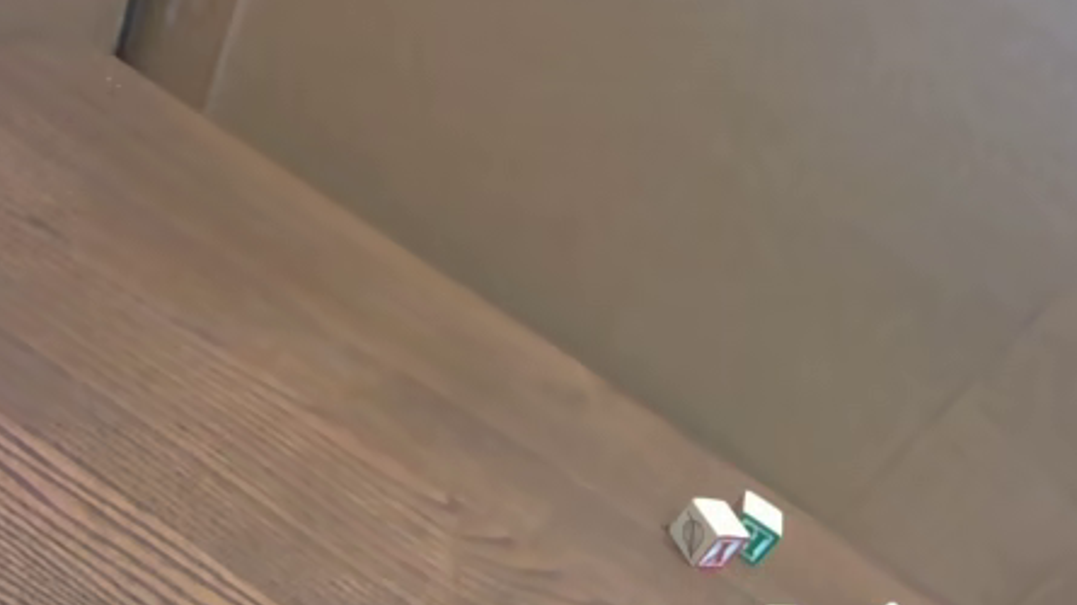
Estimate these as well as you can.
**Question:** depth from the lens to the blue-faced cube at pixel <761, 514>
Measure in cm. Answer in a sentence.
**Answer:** The blue-faced cube at pixel <761, 514> is at a depth of 50.6 cm.

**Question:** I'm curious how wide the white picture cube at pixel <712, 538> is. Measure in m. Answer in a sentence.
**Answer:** The real-world width of the white picture cube at pixel <712, 538> is close to 0.039 m.

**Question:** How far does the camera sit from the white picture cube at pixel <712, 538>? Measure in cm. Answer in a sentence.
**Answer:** In camera coordinates, the white picture cube at pixel <712, 538> has a depth of 46.9 cm.

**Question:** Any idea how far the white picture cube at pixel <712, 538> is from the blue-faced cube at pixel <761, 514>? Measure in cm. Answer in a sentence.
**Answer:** The actual distance between the white picture cube at pixel <712, 538> and the blue-faced cube at pixel <761, 514> is close to 5.4 cm.

